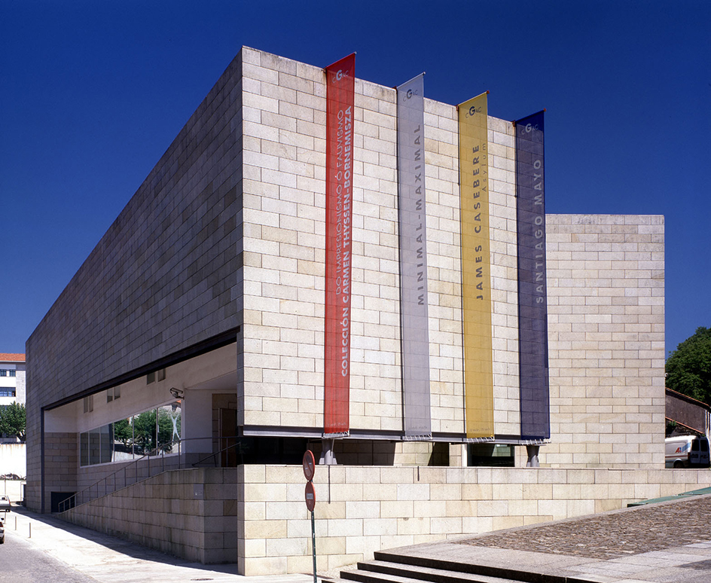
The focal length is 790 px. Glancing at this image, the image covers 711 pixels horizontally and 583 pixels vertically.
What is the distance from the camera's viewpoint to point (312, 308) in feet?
68.0

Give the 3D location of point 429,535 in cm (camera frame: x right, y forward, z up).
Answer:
(191, 2025, -626)

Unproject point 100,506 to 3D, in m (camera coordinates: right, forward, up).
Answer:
(-10.11, 31.25, -8.53)

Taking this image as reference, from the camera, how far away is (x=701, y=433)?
1527 inches

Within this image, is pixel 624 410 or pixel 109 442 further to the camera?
pixel 109 442

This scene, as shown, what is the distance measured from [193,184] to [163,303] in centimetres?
456

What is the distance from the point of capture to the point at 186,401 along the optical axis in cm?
2698

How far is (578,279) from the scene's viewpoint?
96.3 ft

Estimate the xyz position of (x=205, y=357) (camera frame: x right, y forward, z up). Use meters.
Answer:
(-4.79, 25.12, -2.10)

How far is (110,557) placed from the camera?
2259 centimetres

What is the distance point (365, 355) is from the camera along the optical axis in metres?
21.2

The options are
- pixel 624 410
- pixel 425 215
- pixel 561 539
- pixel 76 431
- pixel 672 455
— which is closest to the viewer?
pixel 561 539

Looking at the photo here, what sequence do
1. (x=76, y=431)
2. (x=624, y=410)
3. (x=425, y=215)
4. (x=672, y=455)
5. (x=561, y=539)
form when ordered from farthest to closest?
1. (x=76, y=431)
2. (x=672, y=455)
3. (x=624, y=410)
4. (x=425, y=215)
5. (x=561, y=539)

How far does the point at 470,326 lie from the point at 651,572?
11.3 metres

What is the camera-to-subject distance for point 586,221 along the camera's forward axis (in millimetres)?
29625

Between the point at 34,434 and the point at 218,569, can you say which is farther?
the point at 34,434

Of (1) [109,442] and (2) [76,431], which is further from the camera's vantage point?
(2) [76,431]

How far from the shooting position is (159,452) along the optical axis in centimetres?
2831

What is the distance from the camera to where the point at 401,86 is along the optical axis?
22.9m

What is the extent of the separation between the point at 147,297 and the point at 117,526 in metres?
8.55

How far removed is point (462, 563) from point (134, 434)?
2090 cm

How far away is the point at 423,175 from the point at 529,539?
10277 millimetres

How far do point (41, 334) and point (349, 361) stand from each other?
36.2m
